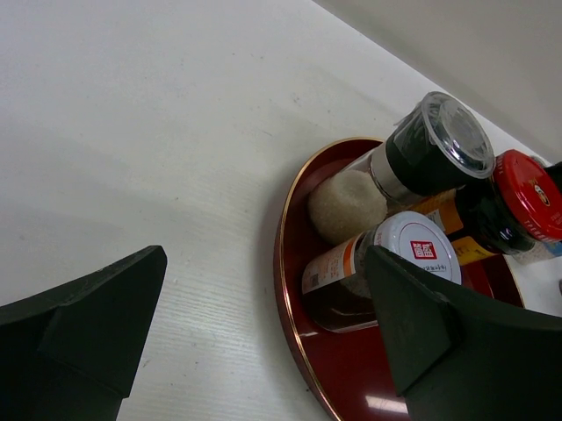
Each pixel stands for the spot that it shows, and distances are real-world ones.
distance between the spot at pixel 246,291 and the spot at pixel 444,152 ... 6.1 inches
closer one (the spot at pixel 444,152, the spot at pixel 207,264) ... The spot at pixel 444,152
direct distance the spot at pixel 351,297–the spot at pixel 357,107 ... 10.7 inches
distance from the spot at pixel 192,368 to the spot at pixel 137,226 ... 3.8 inches
